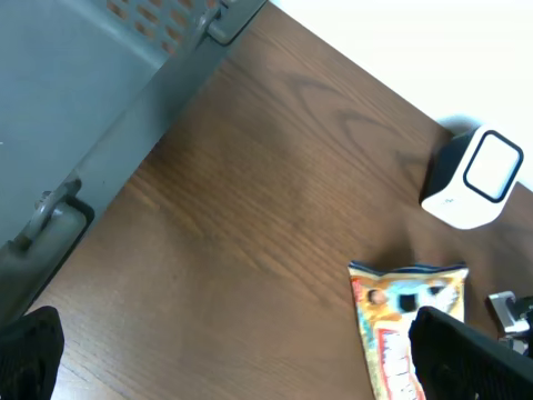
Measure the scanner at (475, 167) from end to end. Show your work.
Actual size ≈ 14.0 cm
Endpoints: (448, 224), (495, 129)
Size in pixels = √((495 - 448)² + (224 - 129)²) = 106 px
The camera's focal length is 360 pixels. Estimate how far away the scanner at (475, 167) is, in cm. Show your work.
Depth = focal length × actual size / size in pixels = 360 × 14.0 / 106 = 47.5 cm
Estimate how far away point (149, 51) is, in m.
0.41
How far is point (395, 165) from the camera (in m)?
0.52
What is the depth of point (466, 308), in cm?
50.1
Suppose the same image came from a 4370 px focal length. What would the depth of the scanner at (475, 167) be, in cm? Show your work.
Depth = focal length × actual size / size in pixels = 4370 × 14.0 / 106 = 577.2 cm
